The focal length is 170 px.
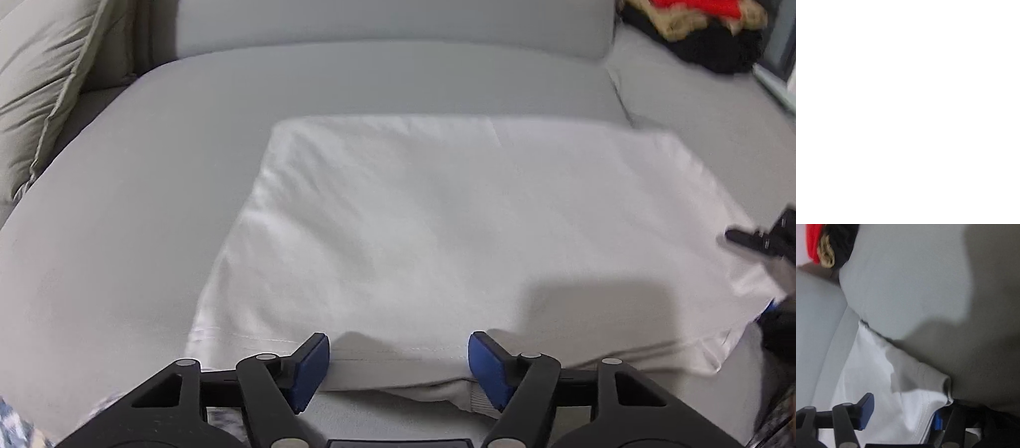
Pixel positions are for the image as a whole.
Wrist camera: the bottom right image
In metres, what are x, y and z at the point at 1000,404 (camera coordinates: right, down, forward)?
(0.055, 0.038, 0.087)

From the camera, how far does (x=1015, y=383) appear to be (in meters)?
0.08

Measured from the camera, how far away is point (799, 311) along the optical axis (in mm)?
465

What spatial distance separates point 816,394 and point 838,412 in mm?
558

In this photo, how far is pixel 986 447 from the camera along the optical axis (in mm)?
50

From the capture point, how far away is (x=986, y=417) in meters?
0.08

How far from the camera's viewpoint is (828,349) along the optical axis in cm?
51.4

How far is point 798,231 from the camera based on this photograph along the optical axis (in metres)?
0.45

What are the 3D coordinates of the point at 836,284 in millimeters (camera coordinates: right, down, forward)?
(-209, -158, 477)

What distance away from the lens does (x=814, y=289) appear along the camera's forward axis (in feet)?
1.51

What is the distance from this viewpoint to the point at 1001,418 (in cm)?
7.5
